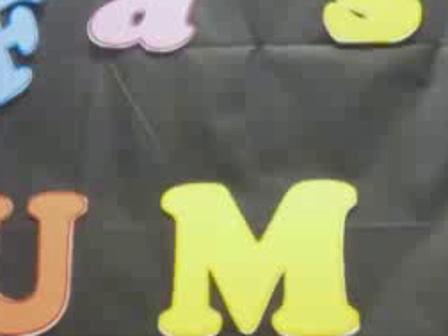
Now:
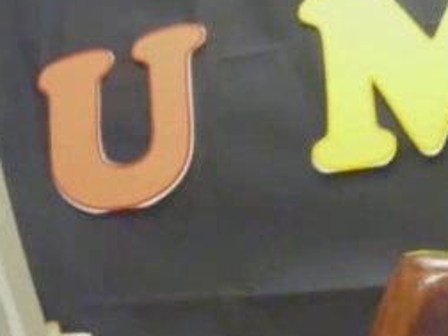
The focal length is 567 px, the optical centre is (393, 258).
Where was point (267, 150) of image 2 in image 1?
[125, 310]
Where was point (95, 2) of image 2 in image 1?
[1, 147]
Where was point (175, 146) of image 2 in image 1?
[54, 294]
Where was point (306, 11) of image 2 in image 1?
[167, 201]
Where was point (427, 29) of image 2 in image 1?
[256, 232]
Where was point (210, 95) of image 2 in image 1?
[87, 258]
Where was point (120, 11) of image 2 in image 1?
[20, 163]
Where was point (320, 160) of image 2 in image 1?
[164, 326]
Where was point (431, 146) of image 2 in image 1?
[247, 327]
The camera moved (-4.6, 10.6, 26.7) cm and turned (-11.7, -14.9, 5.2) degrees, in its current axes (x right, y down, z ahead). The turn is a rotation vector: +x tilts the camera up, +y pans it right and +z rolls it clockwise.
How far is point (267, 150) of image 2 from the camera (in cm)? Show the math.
In image 1: (125, 310)
Lens distortion: too large to triangulate
Estimated depth ≈ 75.8 cm
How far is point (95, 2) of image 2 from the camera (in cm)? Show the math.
In image 1: (1, 147)
Lens distortion: too large to triangulate
Estimated depth ≈ 75.9 cm
